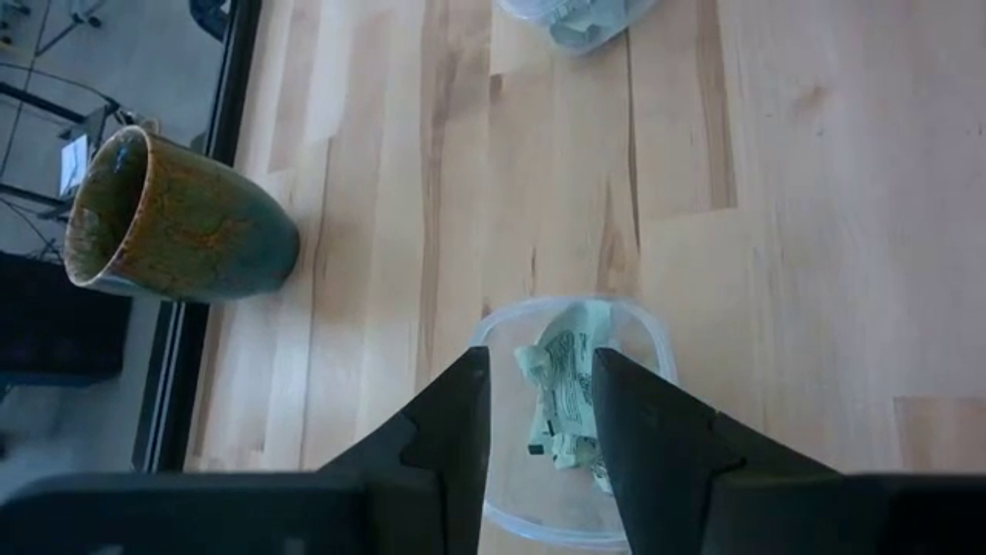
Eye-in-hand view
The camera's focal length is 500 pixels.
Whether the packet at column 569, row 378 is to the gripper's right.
Yep.

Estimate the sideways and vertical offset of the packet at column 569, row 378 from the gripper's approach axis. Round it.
1 in right / 2 in down.

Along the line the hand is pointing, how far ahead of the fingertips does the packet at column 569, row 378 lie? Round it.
About 3 in.

